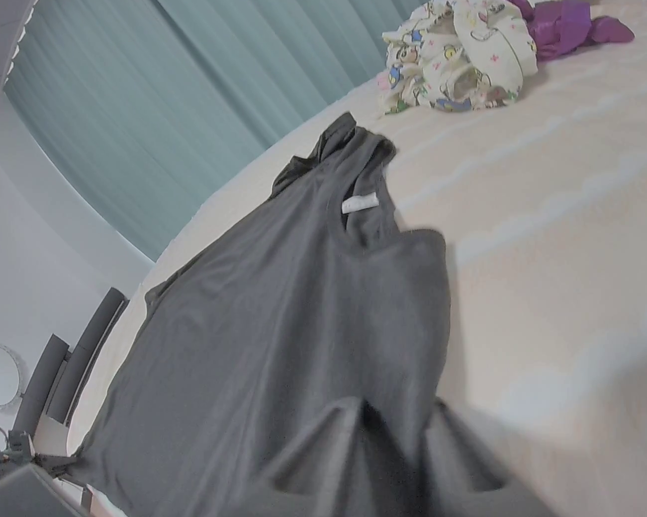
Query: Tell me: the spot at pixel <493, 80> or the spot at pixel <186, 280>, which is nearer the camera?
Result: the spot at pixel <493, 80>
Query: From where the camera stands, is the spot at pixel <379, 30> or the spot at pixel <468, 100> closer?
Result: the spot at pixel <468, 100>
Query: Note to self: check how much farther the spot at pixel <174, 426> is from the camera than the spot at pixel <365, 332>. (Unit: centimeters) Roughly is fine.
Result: around 7cm
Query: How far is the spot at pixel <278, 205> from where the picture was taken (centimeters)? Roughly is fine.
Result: around 36cm
